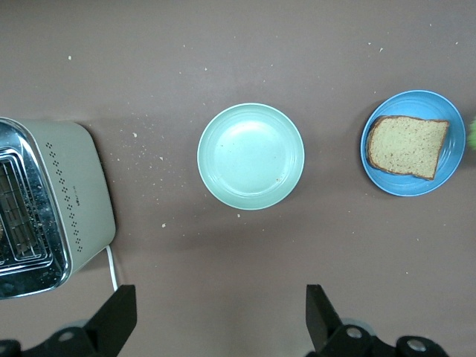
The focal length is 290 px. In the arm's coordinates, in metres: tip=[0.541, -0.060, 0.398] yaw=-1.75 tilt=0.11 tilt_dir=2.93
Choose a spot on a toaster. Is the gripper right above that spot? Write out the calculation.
Toaster: pixel (56, 217)
Where the gripper would land: (235, 173)
Gap right in the image ~ -0.241 m
Gap up in the image ~ -0.025 m
Image right, in the arm's axes = (cos(yaw), sin(yaw)) = (cos(-1.75), sin(-1.75)) = (-0.178, -0.984)
Image up, in the arm's axes = (-sin(yaw), cos(yaw)) = (0.984, -0.178)
Move = gap right * image right + gap up * image up = -0.241 * (-0.178, -0.984) + (-0.025) * (0.984, -0.178) = (0.018, 0.242) m
Target = tip + move = (0.541, -0.060) + (0.018, 0.242) = (0.559, 0.182) m
Distance to move = sqrt(0.018**2 + 0.242**2) = 0.243 m
Lined up (within 0.02 m)? 0.243 >= 0.02, so no
